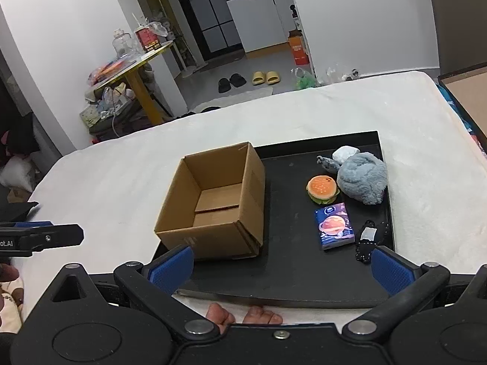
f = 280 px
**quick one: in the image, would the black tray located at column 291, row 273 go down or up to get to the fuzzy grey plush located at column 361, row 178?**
up

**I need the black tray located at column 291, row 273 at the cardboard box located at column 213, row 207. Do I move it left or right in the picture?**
left

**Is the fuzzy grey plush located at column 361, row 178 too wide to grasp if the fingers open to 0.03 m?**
yes

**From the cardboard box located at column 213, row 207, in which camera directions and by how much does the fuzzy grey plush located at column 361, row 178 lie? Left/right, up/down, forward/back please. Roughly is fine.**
right: 0.24 m; up: 0.05 m; back: 0.12 m

